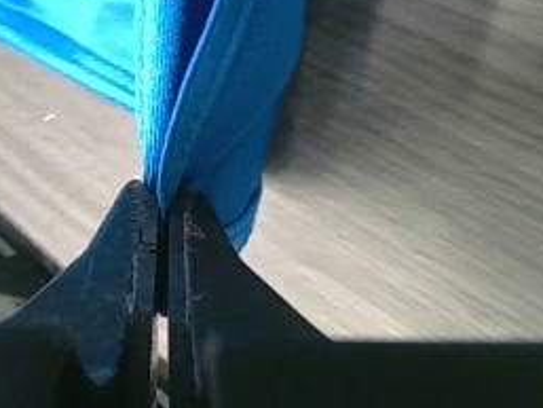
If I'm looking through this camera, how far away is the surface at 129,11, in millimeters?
190 mm
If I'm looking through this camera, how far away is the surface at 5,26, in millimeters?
227 mm
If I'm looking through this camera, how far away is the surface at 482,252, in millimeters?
152 mm
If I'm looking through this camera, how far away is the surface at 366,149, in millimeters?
160 mm
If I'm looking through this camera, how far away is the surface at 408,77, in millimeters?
146 mm
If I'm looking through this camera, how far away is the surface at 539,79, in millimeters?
130 mm
